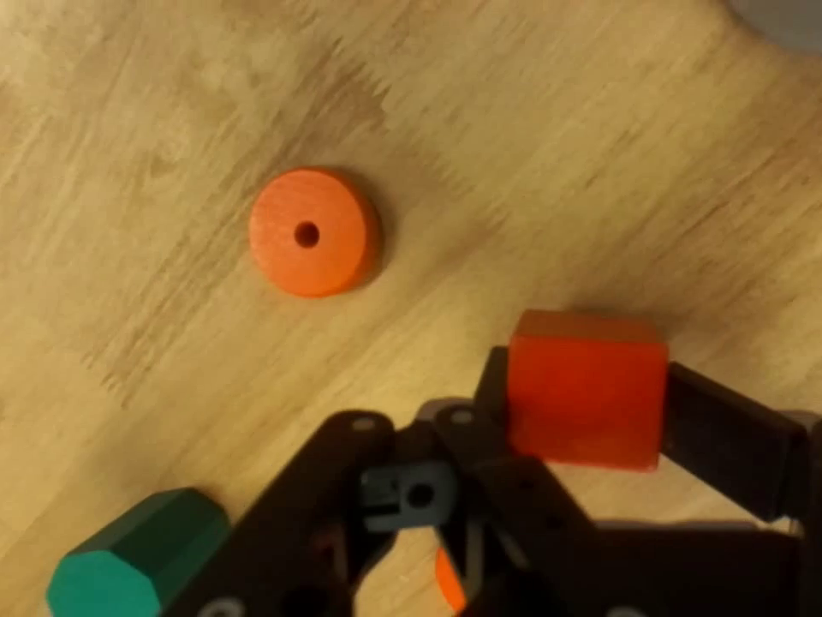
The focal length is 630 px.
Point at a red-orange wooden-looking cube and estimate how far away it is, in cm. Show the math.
Pixel: (588, 409)
Opposite edges: (507, 382), (664, 398)
Size in pixels = sqrt((664 - 507)**2 + (398 - 382)**2) = 158 px
Real size ~ 3.4 cm
Depth = focal length * real size / size in pixels = 630 * 3.4 / 158 = 13.6 cm
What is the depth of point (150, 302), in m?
0.201
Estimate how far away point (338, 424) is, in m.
0.119
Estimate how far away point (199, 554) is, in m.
0.193
